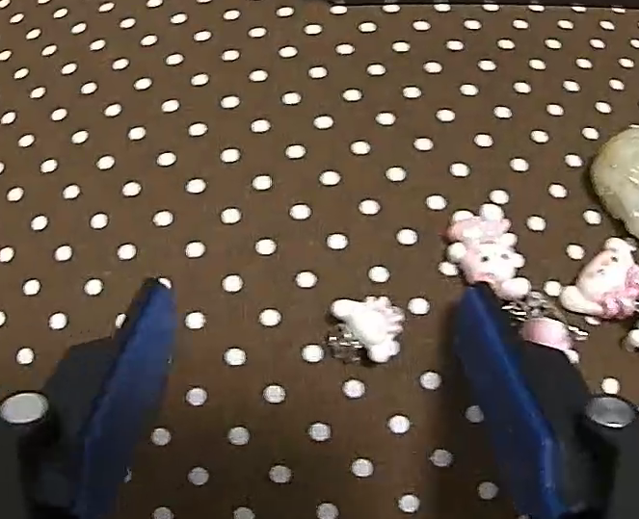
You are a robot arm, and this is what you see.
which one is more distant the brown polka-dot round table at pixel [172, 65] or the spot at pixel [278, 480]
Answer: the brown polka-dot round table at pixel [172, 65]
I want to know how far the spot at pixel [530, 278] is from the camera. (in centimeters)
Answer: 13.3 centimetres
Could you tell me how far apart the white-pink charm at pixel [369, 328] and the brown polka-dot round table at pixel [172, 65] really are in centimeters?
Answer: 9.4 centimetres
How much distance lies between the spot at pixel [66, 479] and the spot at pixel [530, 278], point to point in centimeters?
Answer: 10.6 centimetres
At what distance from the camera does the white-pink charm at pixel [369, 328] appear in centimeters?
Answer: 12.1 centimetres
